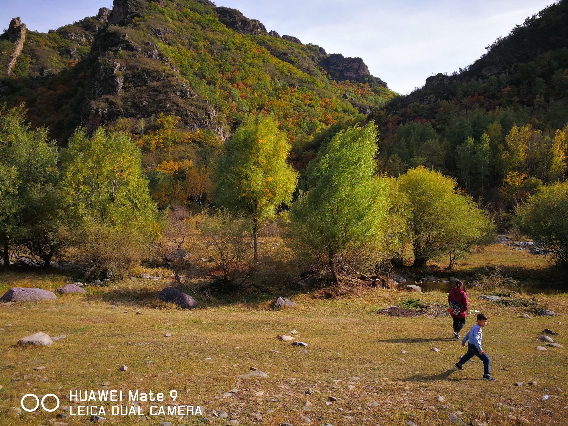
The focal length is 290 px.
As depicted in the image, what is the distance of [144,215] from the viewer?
25.6 metres

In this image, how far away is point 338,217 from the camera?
60.2ft

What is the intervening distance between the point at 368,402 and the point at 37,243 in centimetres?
2713

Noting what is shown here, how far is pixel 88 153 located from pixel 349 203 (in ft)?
70.0

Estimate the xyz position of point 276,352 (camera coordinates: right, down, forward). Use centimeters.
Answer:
(-20, 394, 823)

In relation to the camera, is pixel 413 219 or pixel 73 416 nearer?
pixel 73 416

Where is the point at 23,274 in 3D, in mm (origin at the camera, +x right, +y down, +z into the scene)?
(-18724, 4432, 20906)

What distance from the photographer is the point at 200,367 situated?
685 cm

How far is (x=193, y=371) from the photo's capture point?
6582 millimetres

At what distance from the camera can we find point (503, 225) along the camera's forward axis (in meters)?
48.0

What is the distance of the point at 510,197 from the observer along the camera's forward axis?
51.3 meters

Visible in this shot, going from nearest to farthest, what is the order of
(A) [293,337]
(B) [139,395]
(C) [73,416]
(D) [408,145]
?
(C) [73,416]
(B) [139,395]
(A) [293,337]
(D) [408,145]

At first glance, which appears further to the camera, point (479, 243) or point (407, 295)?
point (479, 243)

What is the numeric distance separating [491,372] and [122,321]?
12.1 m

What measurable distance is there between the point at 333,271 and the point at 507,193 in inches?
1940

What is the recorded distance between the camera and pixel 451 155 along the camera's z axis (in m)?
65.8

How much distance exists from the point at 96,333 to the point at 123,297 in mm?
8311

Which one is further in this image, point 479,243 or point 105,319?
point 479,243

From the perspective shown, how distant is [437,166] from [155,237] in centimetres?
5743

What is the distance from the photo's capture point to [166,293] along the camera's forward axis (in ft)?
53.7

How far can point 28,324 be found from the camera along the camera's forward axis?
988 cm

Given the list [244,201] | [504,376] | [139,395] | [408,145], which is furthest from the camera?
[408,145]

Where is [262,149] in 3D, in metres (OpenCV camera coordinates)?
(-1.70, -5.02, 22.83)
